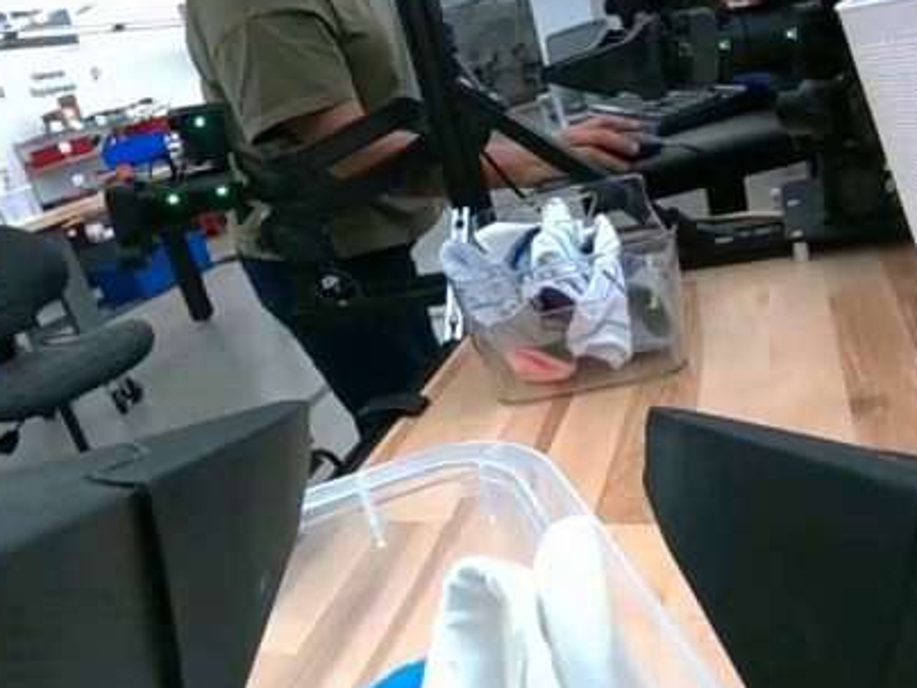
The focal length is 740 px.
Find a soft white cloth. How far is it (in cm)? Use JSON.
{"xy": [520, 657], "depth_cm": 12.6}
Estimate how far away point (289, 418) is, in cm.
9.7
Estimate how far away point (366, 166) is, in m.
0.864
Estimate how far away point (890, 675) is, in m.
0.066
